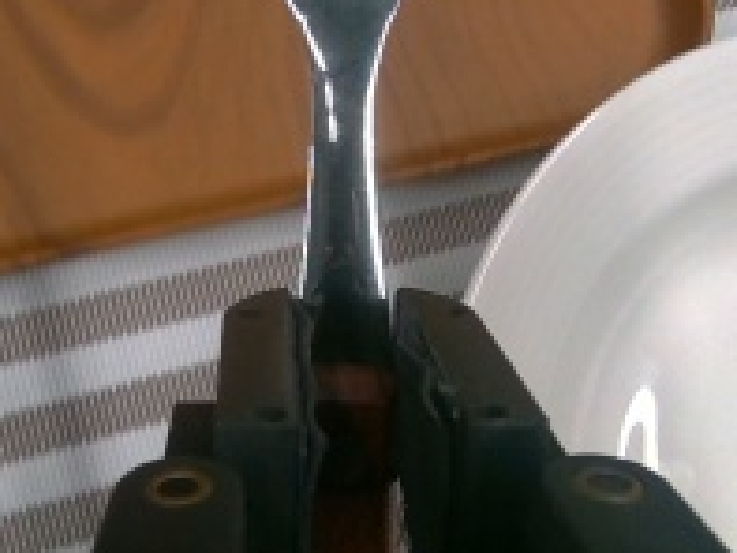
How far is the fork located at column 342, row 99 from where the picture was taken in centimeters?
9.0 cm
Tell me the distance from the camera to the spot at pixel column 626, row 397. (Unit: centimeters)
21.4 cm
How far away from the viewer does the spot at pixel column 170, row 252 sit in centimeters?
19.6 cm
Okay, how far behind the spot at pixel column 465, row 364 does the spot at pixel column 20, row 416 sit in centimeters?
9.8 cm
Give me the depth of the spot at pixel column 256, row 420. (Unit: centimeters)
7.2 cm
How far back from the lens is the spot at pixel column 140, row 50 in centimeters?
19.7 cm
